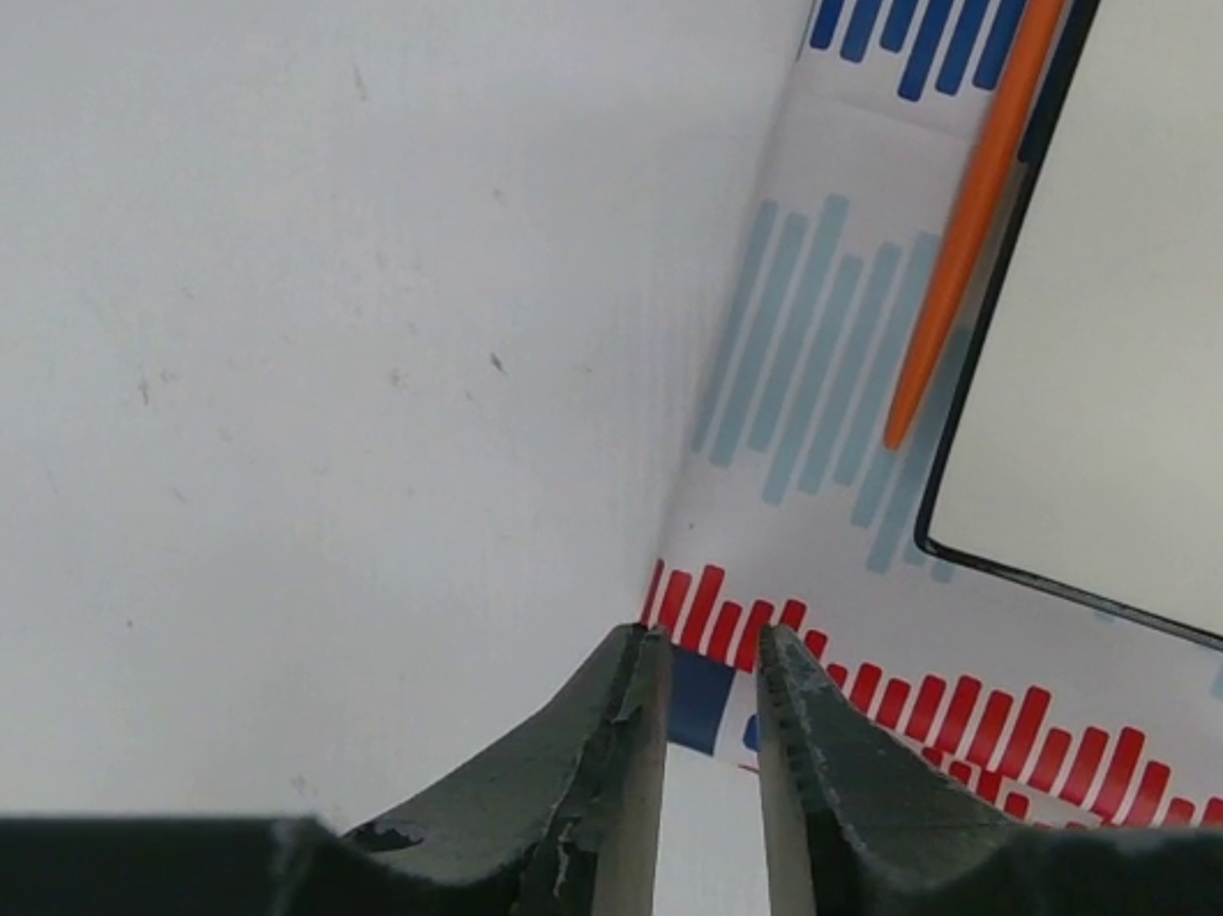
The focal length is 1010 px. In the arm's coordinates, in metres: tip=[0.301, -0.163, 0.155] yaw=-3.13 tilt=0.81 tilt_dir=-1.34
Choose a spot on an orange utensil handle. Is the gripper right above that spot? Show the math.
Orange utensil handle: pixel (963, 215)
Going straight down, the gripper lands at: (821, 554)
Gap right in the image ≈ 0.036 m
Gap up in the image ≈ 0.086 m
Image right, in the arm's axes = (cos(yaw), sin(yaw)) = (cos(-3.13), sin(-3.13)) = (-1.000, -0.012)
Image up, in the arm's axes = (-sin(yaw), cos(yaw)) = (0.012, -1.000)
Move = gap right × image right + gap up × image up = 0.036 × (-1.000, -0.012) + 0.086 × (0.012, -1.000) = (-0.035, -0.086) m
New position = tip + move = (0.301, -0.163) + (-0.035, -0.086) = (0.266, -0.249) m
Length of the move = √((-0.035)² + (-0.086)²) = 0.093 m
Lined up (within 0.02 m)? 0.093 ≥ 0.02, so no
